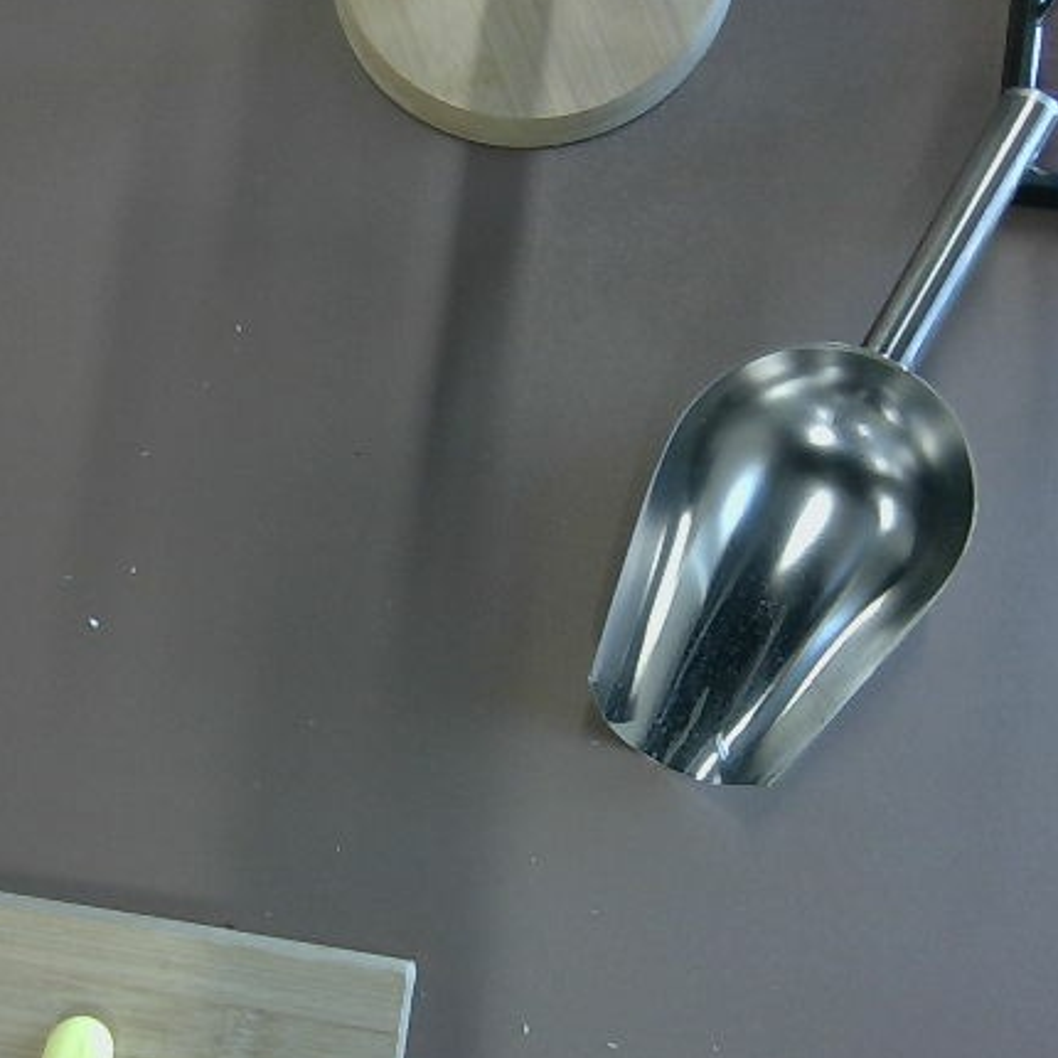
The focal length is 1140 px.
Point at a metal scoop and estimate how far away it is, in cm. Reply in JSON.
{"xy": [805, 520], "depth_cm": 37.3}
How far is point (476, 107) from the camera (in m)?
0.412
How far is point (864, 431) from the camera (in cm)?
36.5
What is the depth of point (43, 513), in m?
0.417
